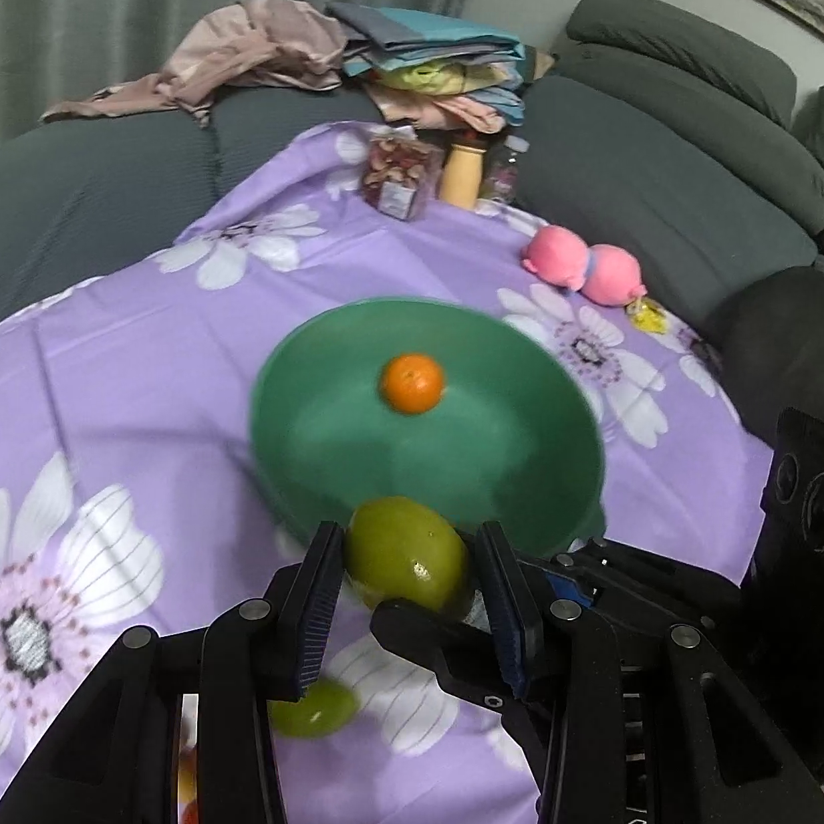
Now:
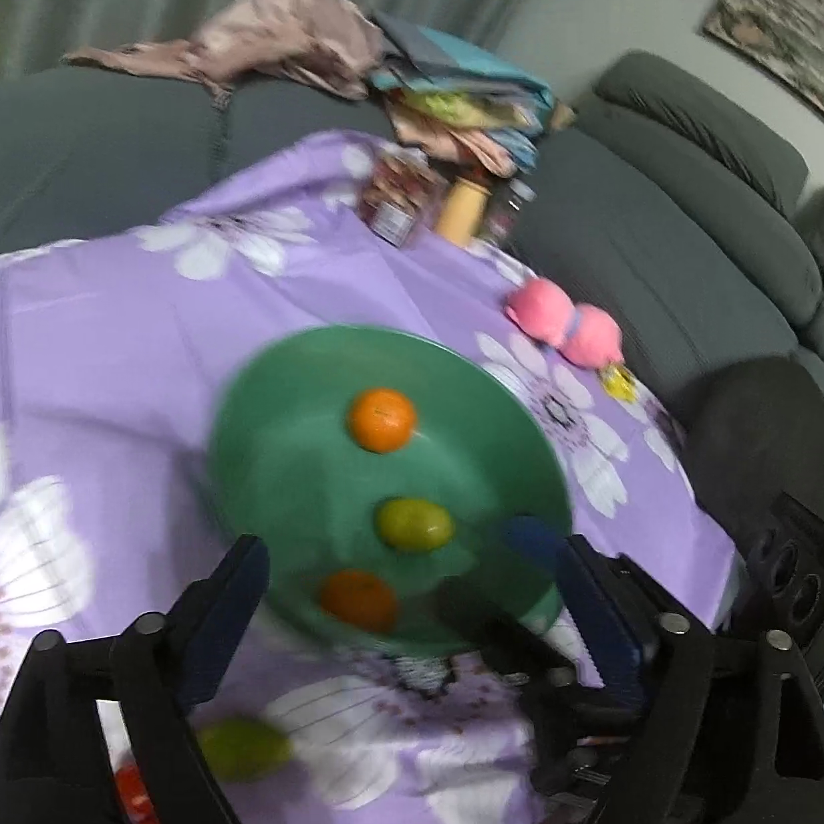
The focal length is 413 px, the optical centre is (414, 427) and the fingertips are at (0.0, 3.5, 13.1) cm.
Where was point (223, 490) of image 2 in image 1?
[271, 471]
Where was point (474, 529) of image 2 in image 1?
[522, 471]
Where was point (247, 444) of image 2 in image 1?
[288, 426]
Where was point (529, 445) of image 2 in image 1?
[559, 389]
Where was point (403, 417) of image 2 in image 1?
[433, 377]
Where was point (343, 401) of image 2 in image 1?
[372, 372]
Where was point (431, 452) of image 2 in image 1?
[466, 405]
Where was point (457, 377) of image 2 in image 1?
[479, 334]
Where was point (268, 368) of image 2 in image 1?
[297, 355]
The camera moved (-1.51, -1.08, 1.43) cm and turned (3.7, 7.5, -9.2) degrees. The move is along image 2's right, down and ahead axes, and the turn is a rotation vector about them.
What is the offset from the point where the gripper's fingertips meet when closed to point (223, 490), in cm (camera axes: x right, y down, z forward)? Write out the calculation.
Match in image 1: (271, 471)
Lens distortion: too large to triangulate
Depth ≈ 16.5 cm
Right of the camera ≈ -8.4 cm
Down from the camera ≈ 2.8 cm
From the fingertips = (right, down, depth) − fingertips = (-8.4, 2.8, 16.5) − (0.0, 3.5, 13.1) = (-8.4, -0.7, 3.4) cm
Would the fingertips close on that exact spot? no
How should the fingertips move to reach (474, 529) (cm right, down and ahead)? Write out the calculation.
Match in image 1: (522, 471)
Lens distortion: small
Corrected for the turn = (522, 471) rotated by (-3.7, -7.5, 9.2) degrees = (456, 509)
Disparity in y = 509 − 529 = -20 px
Pixels from centre = 509 − 427 = 82 px
Depth = (focal length × move down − pixels from centre × move ahead) ÷ disparity = (413 × (-1.08) − 82 × 1.43) ÷ (-20) = (-446.04 − 117.26) ÷ (-20) = -563.3 ÷ (-20) = 28.2 cm
Right of the camera ≈ 4.2 cm
Down from the camera ≈ 7.2 cm
From the fingertips = (right, down, depth) − fingertips = (4.2, 7.2, 28.2) − (0.0, 3.5, 13.1) = (4.2, 3.7, 15.1) cm
Would the fingertips close on that exact spot? no
